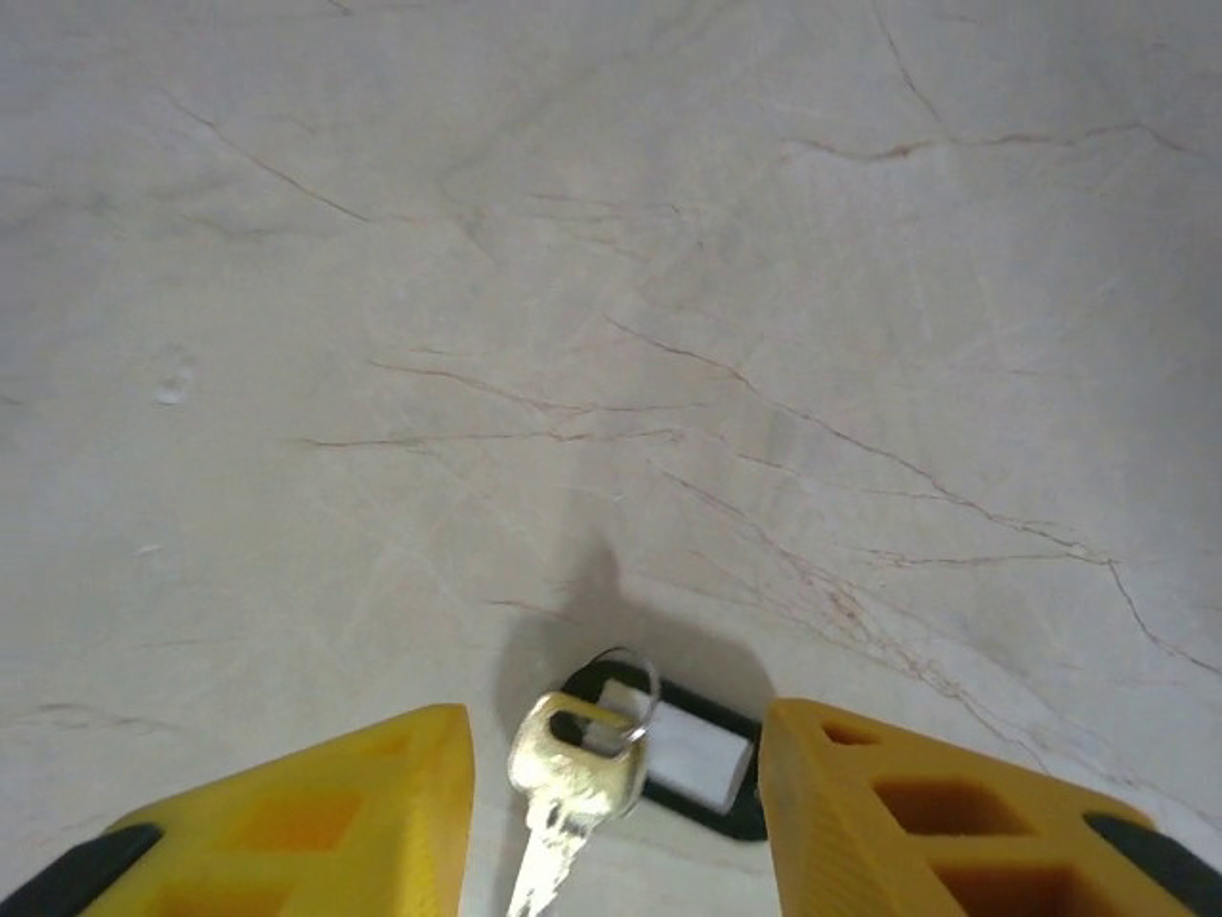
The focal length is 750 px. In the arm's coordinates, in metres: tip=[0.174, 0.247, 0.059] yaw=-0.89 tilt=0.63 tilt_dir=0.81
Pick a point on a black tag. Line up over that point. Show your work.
Black tag: at (703, 768)
Going straight down, the gripper lands at: (637, 690)
Error right in the picture: about 0.012 m
Error up in the picture: about -0.014 m
Picture right, in the arm's axes = (cos(yaw), sin(yaw)) = (cos(-0.89), sin(-0.89)) = (0.629, -0.777)
Picture up, in the arm's axes = (-sin(yaw), cos(yaw)) = (0.777, 0.629)
Move = error right * picture right + error up * picture up = 0.012 * (0.629, -0.777) + (-0.014) * (0.777, 0.629) = (-0.003, -0.018) m
New position = tip + move = (0.174, 0.247) + (-0.003, -0.018) = (0.171, 0.229) m
Distance to move = sqrt((-0.003)^2 + (-0.018)^2) = 0.018 m
Lined up before moving (within 0.02 m)? 0.018 < 0.02, so yes
